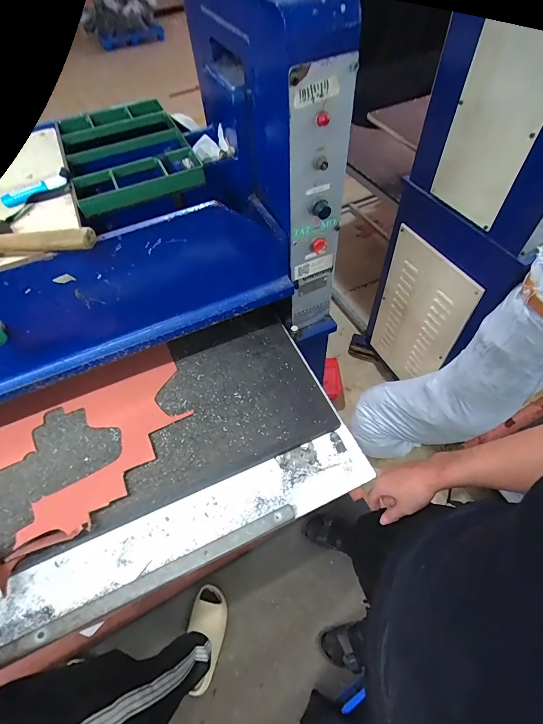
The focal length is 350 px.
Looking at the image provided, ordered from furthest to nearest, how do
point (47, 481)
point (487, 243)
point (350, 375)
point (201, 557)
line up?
point (350, 375) → point (487, 243) → point (47, 481) → point (201, 557)

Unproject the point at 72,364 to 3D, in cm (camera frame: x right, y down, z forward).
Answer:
(-34.9, 0.4, 61.7)

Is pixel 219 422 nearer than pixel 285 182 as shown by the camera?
No

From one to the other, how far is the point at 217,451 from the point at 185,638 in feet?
2.59

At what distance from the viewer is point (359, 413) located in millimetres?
1603

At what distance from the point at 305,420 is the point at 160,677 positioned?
727 mm

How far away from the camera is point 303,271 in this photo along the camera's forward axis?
695mm

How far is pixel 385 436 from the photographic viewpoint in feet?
5.05

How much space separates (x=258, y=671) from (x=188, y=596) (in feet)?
1.02

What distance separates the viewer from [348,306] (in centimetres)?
219.1

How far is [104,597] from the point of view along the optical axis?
1.756 feet

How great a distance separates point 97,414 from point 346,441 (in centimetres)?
48.7

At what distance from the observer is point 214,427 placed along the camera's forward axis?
0.67 m

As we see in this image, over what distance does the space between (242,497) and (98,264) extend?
17.61 inches

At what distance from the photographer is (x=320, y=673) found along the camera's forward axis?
43.89 inches

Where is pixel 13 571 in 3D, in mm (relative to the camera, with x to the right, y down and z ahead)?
(-417, 338, 571)

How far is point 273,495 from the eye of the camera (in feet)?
2.06

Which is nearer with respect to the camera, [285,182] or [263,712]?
[285,182]

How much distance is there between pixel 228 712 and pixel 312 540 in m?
0.54

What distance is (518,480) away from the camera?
45.6 centimetres

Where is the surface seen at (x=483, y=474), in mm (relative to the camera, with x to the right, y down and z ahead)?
(291, 155, 485)

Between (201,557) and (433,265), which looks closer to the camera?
(201,557)

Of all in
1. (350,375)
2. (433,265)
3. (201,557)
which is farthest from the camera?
(350,375)
